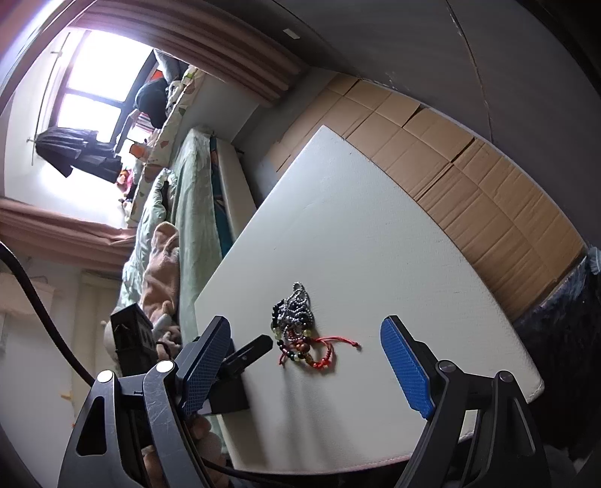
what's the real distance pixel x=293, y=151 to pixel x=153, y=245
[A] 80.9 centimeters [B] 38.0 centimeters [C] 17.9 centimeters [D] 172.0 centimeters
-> A
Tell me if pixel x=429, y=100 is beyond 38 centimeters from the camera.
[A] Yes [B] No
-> A
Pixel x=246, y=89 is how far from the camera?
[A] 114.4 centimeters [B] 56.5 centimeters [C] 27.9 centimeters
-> A
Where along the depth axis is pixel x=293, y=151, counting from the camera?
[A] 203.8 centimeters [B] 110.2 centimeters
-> B
